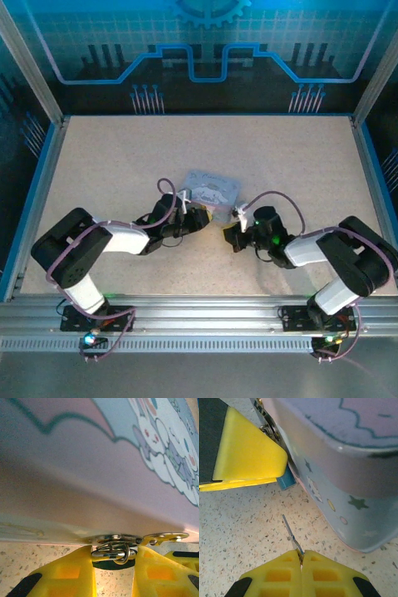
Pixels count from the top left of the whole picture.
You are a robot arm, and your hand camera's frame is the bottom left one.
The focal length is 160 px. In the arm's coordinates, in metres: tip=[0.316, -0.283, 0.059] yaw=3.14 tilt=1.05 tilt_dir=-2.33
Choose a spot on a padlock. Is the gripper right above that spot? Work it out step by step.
Padlock: pixel (111, 554)
Where the gripper would land: (114, 556)
Offset right in the picture ≈ -0.011 m
Offset up in the picture ≈ 0.003 m
Picture right, in the arm's axes = (cos(yaw), sin(yaw)) = (cos(3.14), sin(3.14)) = (-1.000, 0.002)
Picture up, in the arm's axes = (-sin(yaw), cos(yaw)) = (-0.002, -1.000)
Move = offset right × picture right + offset up × picture up = -0.011 × (-1.000, 0.002) + 0.003 × (-0.002, -1.000) = (0.011, -0.003) m
Goal = tip + move = (0.316, -0.283) + (0.011, -0.003) = (0.327, -0.286) m
Distance to move = √(0.011² + (-0.003)²) = 0.011 m
Lined up (within 0.02 m)? 0.011 < 0.02, so yes
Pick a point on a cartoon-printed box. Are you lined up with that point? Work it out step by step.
Cartoon-printed box: pixel (104, 472)
Where the gripper would land: (114, 556)
Offset right in the picture ≈ -0.048 m
Offset up in the picture ≈ 0.028 m
Picture right, in the arm's axes = (cos(yaw), sin(yaw)) = (cos(3.14), sin(3.14)) = (-1.000, 0.002)
Picture up, in the arm's axes = (-sin(yaw), cos(yaw)) = (-0.002, -1.000)
Move = offset right × picture right + offset up × picture up = -0.048 × (-1.000, 0.002) + 0.028 × (-0.002, -1.000) = (0.048, -0.028) m
Goal = tip + move = (0.316, -0.283) + (0.048, -0.028) = (0.364, -0.311) m
Distance to move = √(0.048² + (-0.028)²) = 0.056 m
Lined up (within 0.02 m)? 0.056 ≥ 0.02, so no
